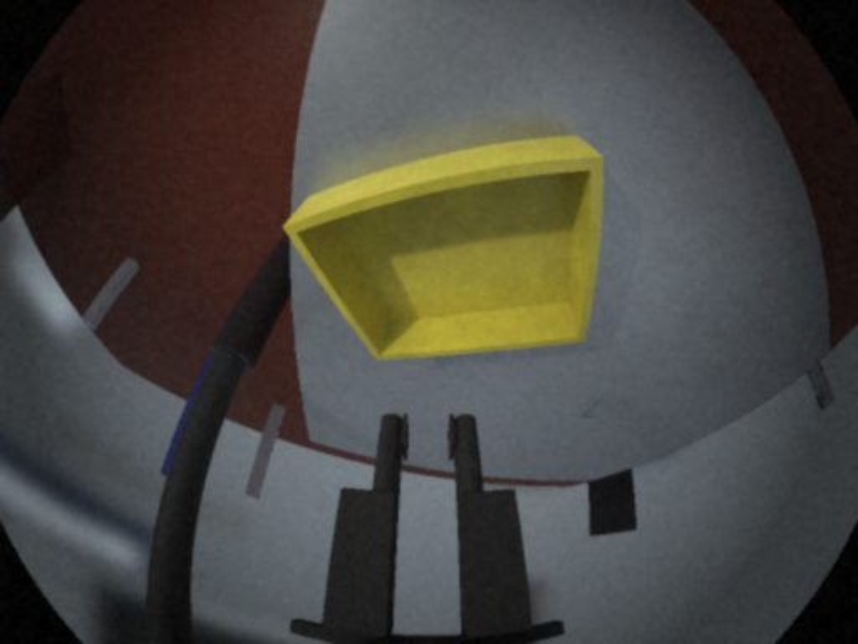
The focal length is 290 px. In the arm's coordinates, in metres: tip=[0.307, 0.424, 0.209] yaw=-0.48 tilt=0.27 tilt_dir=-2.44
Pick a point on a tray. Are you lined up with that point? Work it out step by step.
Tray: at (461, 249)
Going straight down, the gripper lands at: (448, 239)
Gap right in the picture ≈ 0.011 m
Gap up in the picture ≈ -0.008 m
Picture right, in the arm's axes = (cos(yaw), sin(yaw)) = (cos(-0.48), sin(-0.48)) = (0.887, -0.462)
Picture up, in the arm's axes = (-sin(yaw), cos(yaw)) = (0.462, 0.887)
Move = gap right * picture right + gap up * picture up = 0.011 * (0.887, -0.462) + (-0.008) * (0.462, 0.887) = (0.006, -0.012) m
New position = tip + move = (0.307, 0.424) + (0.006, -0.012) = (0.313, 0.412) m
Length of the move = sqrt(0.006^2 + (-0.012)^2) = 0.013 m
Lined up (within 0.02 m)? 0.013 < 0.02, so yes
